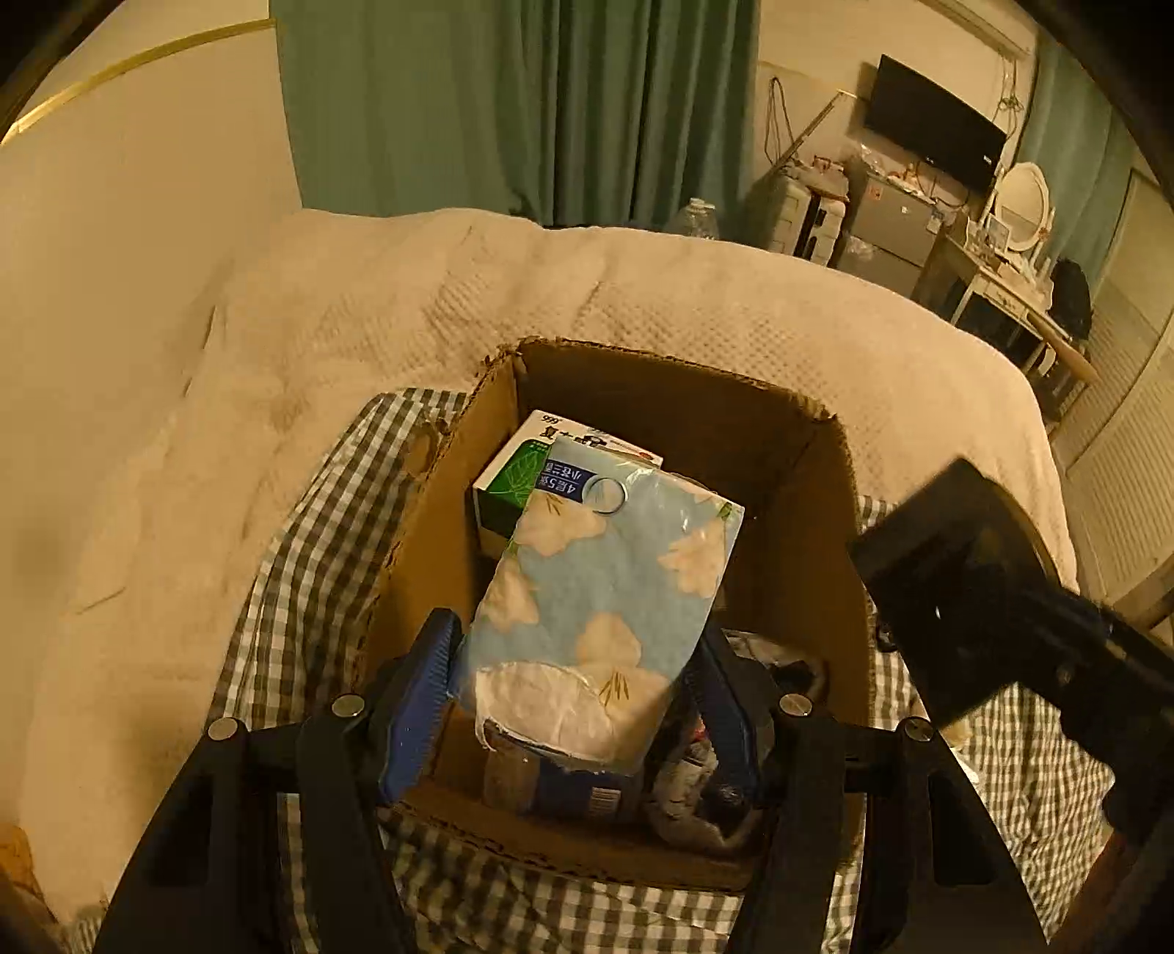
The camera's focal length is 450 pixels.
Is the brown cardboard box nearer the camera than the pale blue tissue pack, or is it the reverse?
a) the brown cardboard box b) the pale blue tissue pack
b)
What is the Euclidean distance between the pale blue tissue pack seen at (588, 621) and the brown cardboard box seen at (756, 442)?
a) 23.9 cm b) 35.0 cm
a)
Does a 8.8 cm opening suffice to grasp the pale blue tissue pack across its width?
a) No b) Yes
b)
